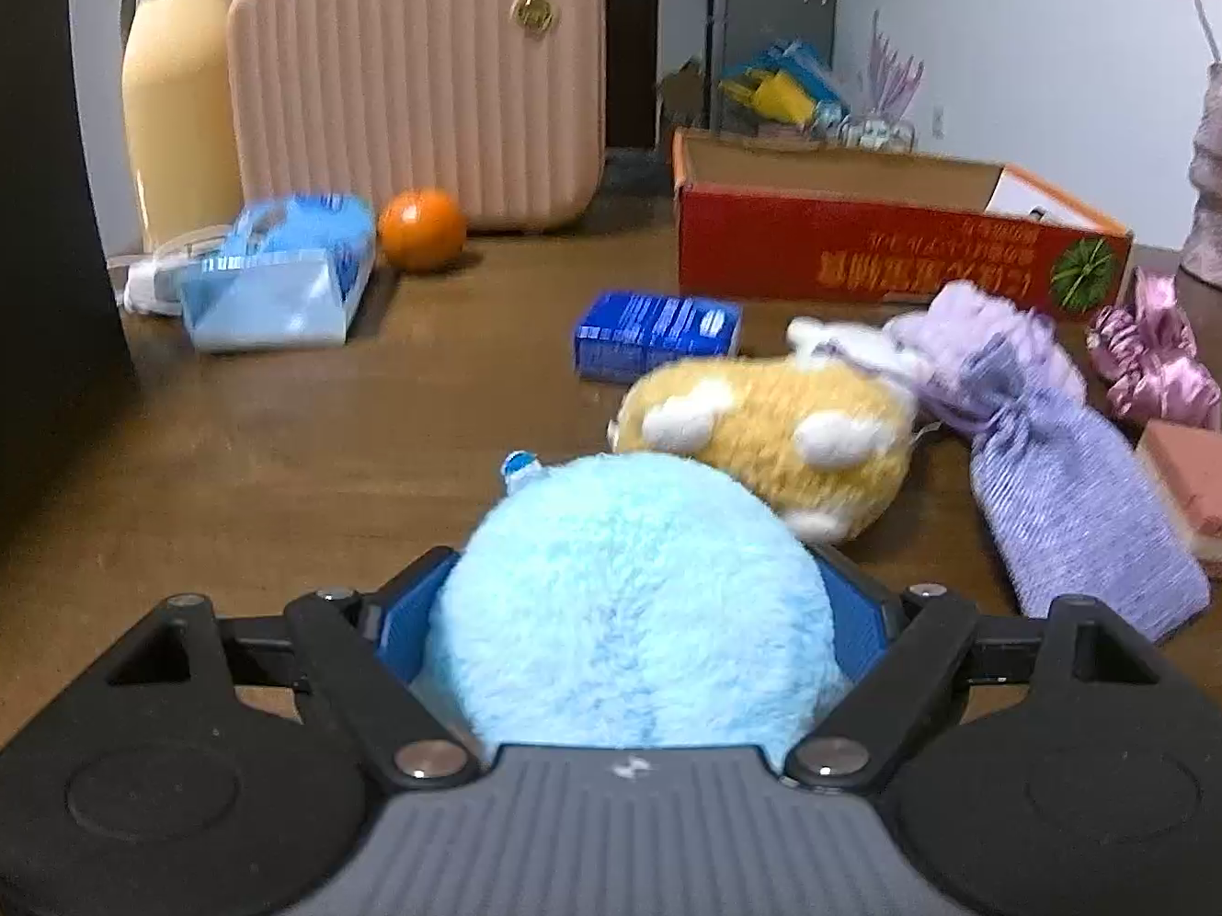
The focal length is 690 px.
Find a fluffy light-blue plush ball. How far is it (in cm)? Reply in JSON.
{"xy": [639, 604], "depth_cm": 11.3}
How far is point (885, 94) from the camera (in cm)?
213.8
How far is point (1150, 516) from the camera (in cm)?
18.0
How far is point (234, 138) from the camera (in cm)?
49.7
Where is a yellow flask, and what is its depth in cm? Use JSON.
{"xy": [175, 98], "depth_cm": 45.3}
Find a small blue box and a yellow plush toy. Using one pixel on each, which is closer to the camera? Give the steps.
Small blue box: pixel (657, 333), depth ≈ 32.0 cm
Yellow plush toy: pixel (777, 439), depth ≈ 21.2 cm
Comparison: 21.2 < 32.0
Closer to the camera: yellow plush toy
